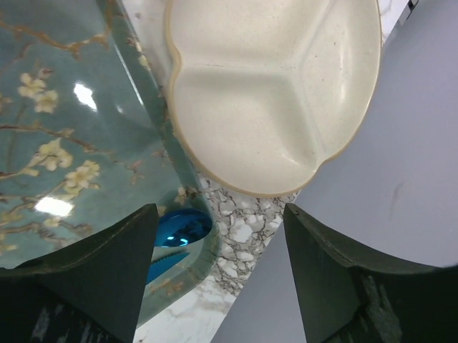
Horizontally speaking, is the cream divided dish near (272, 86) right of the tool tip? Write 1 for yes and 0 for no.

1

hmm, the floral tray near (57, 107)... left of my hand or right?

Left.

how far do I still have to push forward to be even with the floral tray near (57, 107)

About 6.5 cm.

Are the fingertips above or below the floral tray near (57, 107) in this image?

Below.

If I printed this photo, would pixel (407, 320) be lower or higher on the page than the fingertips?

Lower.

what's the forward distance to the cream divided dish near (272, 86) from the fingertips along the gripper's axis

About 11.4 cm.

